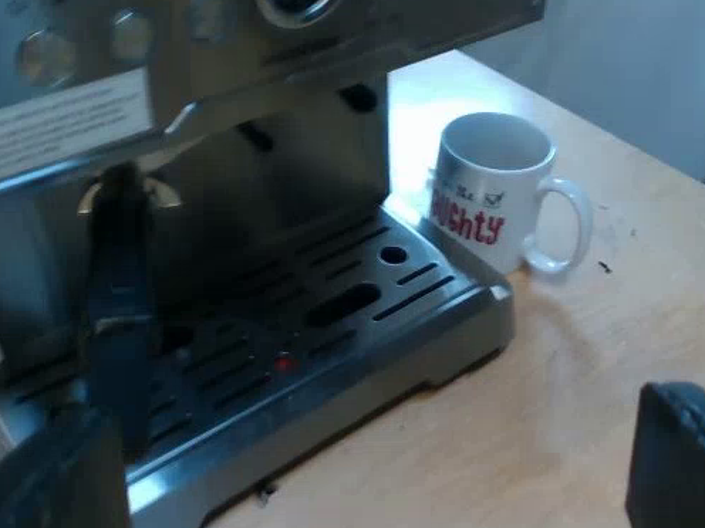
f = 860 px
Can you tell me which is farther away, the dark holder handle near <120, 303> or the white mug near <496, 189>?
the white mug

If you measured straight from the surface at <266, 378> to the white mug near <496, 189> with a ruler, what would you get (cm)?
21.2 cm

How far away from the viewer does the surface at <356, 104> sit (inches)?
18.0 in

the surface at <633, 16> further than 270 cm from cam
no

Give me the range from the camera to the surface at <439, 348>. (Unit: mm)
513 mm

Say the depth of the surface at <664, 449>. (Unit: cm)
10.8 cm

